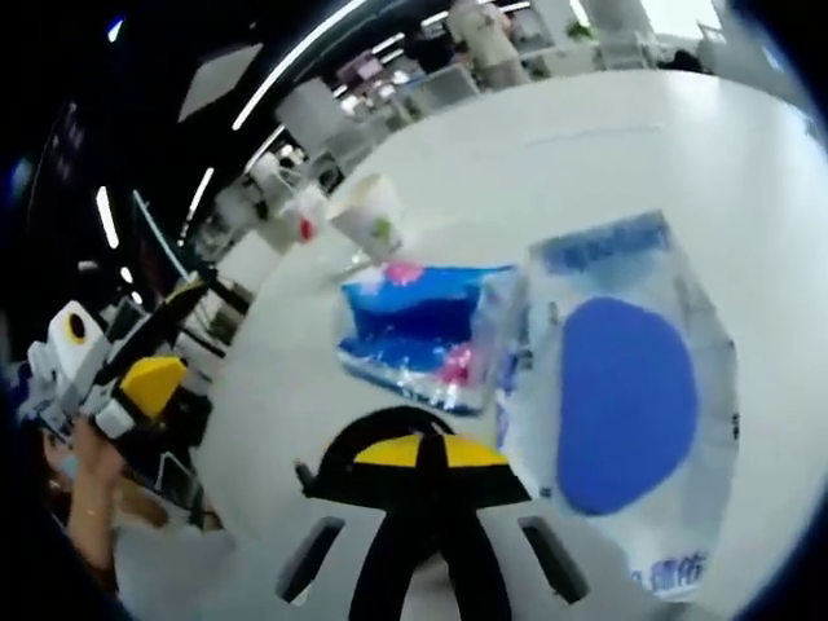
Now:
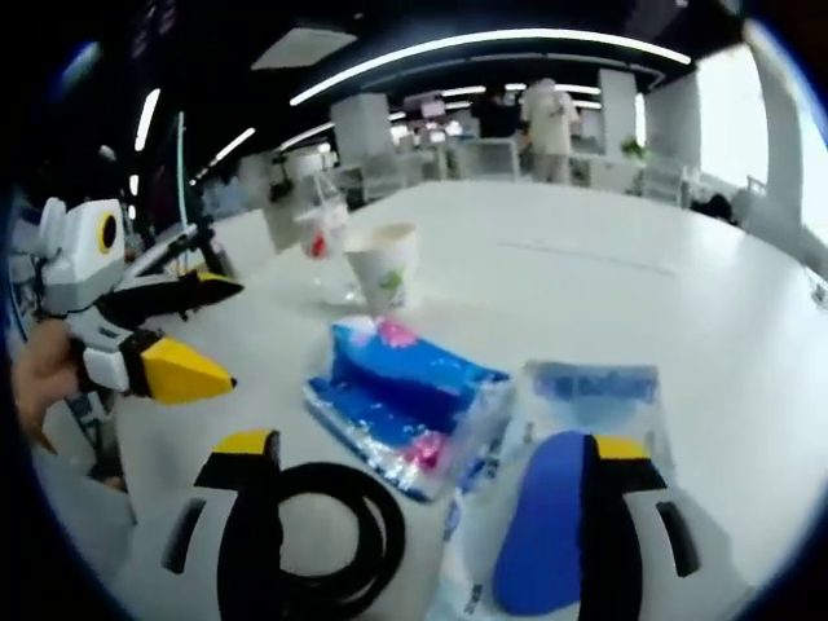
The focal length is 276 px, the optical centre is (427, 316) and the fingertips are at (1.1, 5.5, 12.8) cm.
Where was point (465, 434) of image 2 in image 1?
[490, 333]
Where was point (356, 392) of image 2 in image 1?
[383, 337]
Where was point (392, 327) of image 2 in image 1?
[397, 268]
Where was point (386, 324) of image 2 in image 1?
[390, 267]
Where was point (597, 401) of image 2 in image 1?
[610, 262]
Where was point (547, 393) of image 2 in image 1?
[559, 270]
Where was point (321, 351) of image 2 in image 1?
[341, 315]
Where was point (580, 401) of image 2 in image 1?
[594, 267]
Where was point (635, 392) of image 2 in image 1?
[648, 242]
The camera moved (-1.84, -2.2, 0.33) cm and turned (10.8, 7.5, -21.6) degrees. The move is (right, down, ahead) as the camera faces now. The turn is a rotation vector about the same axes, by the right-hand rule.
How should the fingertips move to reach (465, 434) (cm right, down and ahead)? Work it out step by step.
In image 1: (490, 333)
Lens distortion: too large to triangulate
Depth ≈ 13.8 cm
Right of the camera ≈ 2.1 cm
Down from the camera ≈ 6.4 cm
From the fingertips = (right, down, depth) - fingertips = (2.1, 6.4, 13.8) - (1.1, 5.5, 12.8) = (1.0, 0.9, 1.0) cm
Between the fingers? maybe
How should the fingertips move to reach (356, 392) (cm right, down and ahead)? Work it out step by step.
In image 1: (383, 337)
Lens distortion: too large to triangulate
Depth ≈ 19.5 cm
Right of the camera ≈ -5.3 cm
Down from the camera ≈ 5.7 cm
From the fingertips = (right, down, depth) - fingertips = (-5.3, 5.7, 19.5) - (1.1, 5.5, 12.8) = (-6.4, 0.2, 6.7) cm
Between the fingers? no
